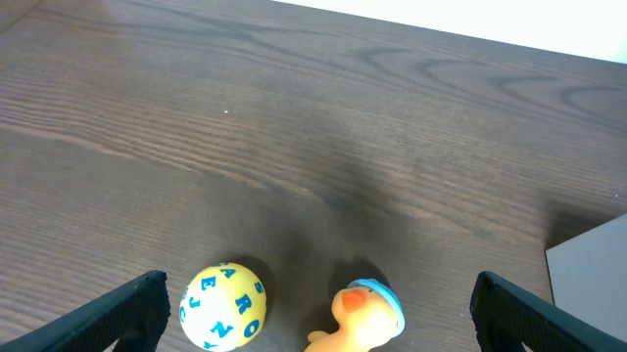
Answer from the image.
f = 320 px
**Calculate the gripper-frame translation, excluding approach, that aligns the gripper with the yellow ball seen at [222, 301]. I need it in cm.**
7 cm left and 11 cm down, roughly.

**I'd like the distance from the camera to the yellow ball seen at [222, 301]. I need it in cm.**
About 23 cm.

